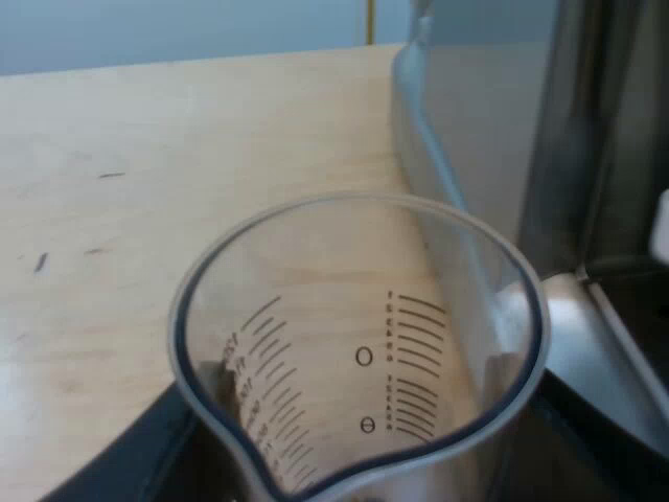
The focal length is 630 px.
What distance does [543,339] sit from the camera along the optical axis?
8.6cm

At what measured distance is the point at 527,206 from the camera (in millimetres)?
164

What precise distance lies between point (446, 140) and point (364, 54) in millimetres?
222

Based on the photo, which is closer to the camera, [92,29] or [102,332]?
[102,332]

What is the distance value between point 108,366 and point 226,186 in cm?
11.7

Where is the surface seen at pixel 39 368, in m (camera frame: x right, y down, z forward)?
(-0.109, 0.037, 0.230)

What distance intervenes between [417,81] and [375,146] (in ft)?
0.215

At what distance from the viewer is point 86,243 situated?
28.4 cm

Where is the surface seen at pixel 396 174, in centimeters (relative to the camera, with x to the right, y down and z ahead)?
(2.7, -4.7, 31.8)

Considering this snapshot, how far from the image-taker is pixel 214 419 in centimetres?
8.6

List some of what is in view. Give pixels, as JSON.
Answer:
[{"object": "clear measuring glass", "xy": [361, 345]}]

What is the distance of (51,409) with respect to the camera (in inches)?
8.53

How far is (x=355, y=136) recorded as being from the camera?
0.348m

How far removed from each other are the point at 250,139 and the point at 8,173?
125 millimetres

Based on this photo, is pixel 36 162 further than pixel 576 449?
Yes

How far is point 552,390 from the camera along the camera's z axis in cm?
9.9

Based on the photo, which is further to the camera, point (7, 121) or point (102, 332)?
point (7, 121)

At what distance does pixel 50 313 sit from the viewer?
252mm
